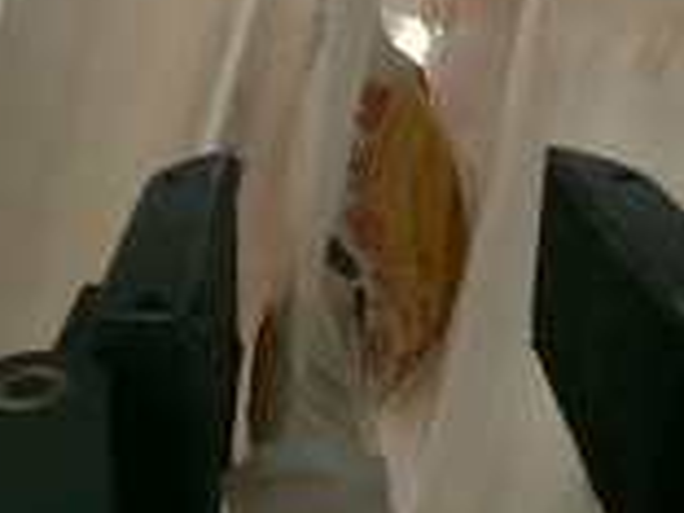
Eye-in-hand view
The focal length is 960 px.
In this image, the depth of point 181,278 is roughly 7.8 centimetres.
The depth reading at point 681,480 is 8.0 centimetres.
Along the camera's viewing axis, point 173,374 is 7.4 centimetres out.
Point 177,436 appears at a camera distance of 7.5 centimetres.
